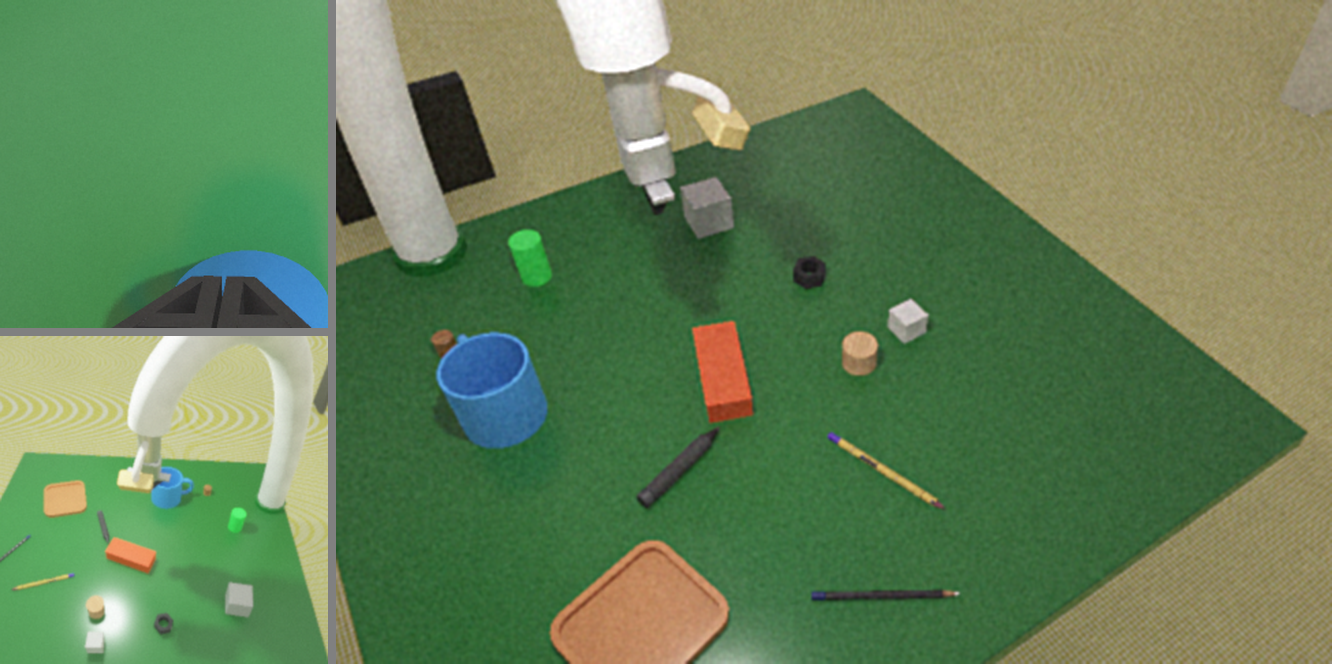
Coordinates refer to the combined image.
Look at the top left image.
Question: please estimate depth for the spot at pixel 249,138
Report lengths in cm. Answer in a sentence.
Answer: The camera sees the spot at pixel 249,138 at a depth of 33.9 cm.

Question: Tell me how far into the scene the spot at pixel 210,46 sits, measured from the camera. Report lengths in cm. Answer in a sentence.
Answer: The range from the camera to the spot at pixel 210,46 is 31.9 cm.

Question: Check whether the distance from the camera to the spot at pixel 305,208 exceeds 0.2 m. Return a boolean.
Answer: True

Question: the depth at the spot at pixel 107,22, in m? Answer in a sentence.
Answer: The depth of the spot at pixel 107,22 is 0.322 m.

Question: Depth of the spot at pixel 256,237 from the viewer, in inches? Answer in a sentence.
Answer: The estimated depth of the spot at pixel 256,237 from the camera is 14.4 in.

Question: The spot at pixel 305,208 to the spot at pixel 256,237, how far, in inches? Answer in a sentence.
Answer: The 3D distance between the spot at pixel 305,208 and the spot at pixel 256,237 comes to 1.2 in.

